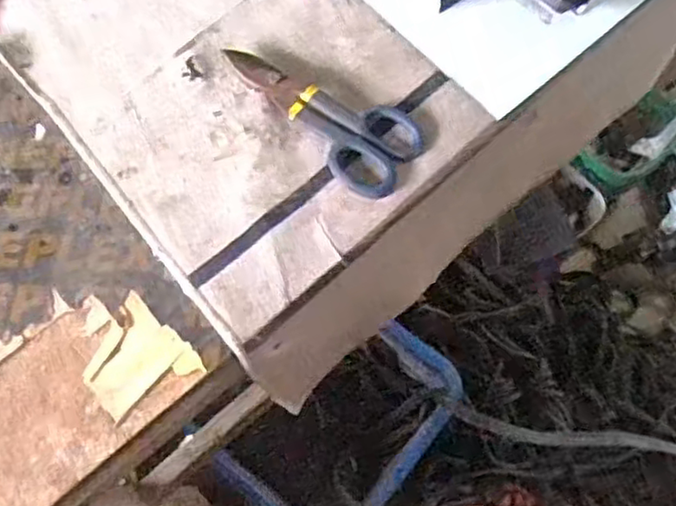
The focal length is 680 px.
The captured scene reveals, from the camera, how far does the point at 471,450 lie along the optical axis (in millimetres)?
1203

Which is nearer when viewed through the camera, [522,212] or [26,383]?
[26,383]

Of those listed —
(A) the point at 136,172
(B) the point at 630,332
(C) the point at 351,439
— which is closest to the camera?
(A) the point at 136,172

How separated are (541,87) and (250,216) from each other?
0.280 meters

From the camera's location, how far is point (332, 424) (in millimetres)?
1155

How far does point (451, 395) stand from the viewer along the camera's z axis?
1082mm

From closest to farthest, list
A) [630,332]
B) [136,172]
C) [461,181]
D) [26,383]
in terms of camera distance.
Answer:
1. [26,383]
2. [136,172]
3. [461,181]
4. [630,332]

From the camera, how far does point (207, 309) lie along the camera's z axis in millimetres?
551

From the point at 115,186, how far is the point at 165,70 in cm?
12.4

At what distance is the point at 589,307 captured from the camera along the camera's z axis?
4.331ft

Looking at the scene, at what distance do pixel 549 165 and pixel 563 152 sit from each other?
0.028 metres

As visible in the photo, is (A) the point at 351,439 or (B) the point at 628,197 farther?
(B) the point at 628,197

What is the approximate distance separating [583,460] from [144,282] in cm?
93.4

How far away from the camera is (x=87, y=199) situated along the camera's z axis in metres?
0.597

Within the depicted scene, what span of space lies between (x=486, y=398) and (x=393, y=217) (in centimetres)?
72.2

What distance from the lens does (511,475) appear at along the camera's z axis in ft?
3.931

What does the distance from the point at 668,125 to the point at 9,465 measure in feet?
4.377

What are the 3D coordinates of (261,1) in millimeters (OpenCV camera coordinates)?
(-74, -242, 654)

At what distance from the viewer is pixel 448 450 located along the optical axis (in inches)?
47.36

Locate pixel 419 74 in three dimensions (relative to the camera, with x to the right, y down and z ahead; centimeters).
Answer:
(7.4, -16.2, 61.7)

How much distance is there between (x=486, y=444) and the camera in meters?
1.197

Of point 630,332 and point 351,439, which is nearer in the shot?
point 351,439

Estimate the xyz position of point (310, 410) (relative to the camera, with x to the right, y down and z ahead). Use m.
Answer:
(-0.046, 0.265, 1.145)
